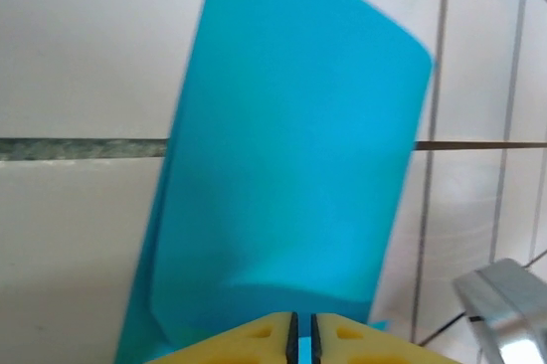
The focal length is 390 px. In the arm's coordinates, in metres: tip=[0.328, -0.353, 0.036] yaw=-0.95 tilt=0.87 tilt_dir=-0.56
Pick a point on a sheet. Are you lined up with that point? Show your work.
Sheet: pixel (292, 145)
Where the gripper would land if it went straight down: (242, 300)
Gap right in the image ~ 0.018 m
Gap up in the image ~ 0.042 m
Image right, in the arm's axes = (cos(yaw), sin(yaw)) = (cos(-0.95), sin(-0.95)) = (0.582, -0.813)
Image up, in the arm's axes = (-sin(yaw), cos(yaw)) = (0.813, 0.582)
Move = gap right * image right + gap up * image up = 0.018 * (0.582, -0.813) + 0.042 * (0.813, 0.582) = (0.045, 0.010) m
Target = tip + move = (0.328, -0.353) + (0.045, 0.010) = (0.373, -0.343) m
Distance to move = sqrt(0.045**2 + 0.010**2) = 0.046 m
Lined up (within 0.02 m)? 0.046 >= 0.02, so no
